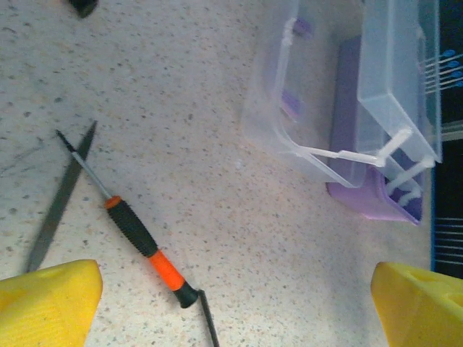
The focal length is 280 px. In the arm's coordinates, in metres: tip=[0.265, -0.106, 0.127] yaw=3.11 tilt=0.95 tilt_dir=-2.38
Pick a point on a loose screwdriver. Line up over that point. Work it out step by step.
Loose screwdriver: at (141, 242)
Where the gripper would land: (106, 247)
Offset right in the image ≈ 0.018 m
Offset up in the image ≈ 0.003 m
Image right, in the arm's axes = (cos(yaw), sin(yaw)) = (cos(3.11), sin(3.11)) = (-1.000, 0.032)
Image up, in the arm's axes = (-sin(yaw), cos(yaw)) = (-0.032, -1.000)
Move = offset right * image right + offset up * image up = 0.018 * (-1.000, 0.032) + 0.003 * (-0.032, -1.000) = (-0.018, -0.002) m
Target = tip + move = (0.265, -0.106) + (-0.018, -0.002) = (0.247, -0.108) m
Distance to move = sqrt((-0.018)^2 + (-0.002)^2) = 0.018 m
Lined up before the move (within 0.02 m)? 0.018 < 0.02, so yes
